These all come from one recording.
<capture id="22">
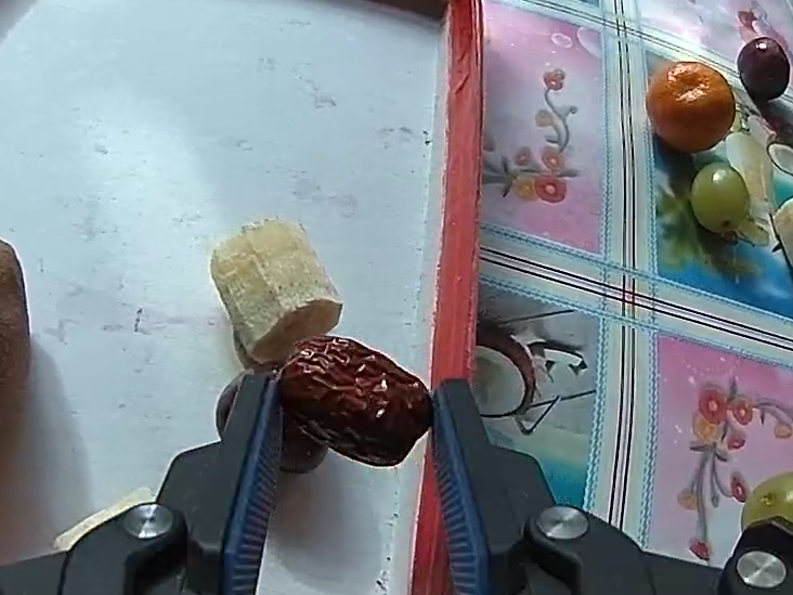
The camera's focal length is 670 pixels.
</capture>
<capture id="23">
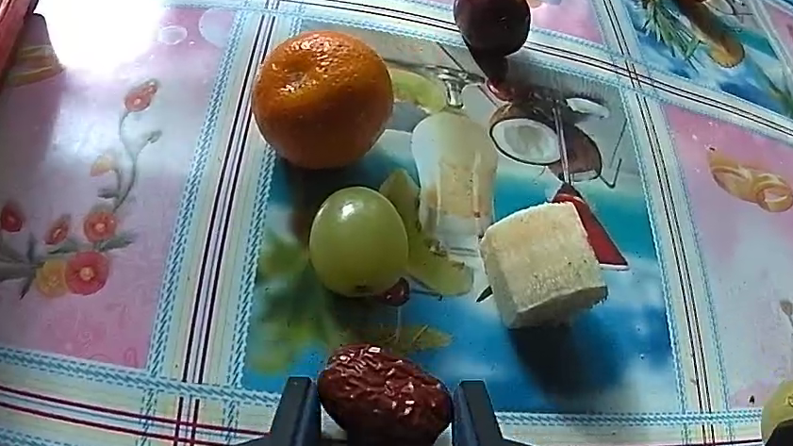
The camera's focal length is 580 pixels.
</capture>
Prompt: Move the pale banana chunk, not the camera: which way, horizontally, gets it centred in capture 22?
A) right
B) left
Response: A

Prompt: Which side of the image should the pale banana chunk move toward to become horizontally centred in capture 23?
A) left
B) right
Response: A

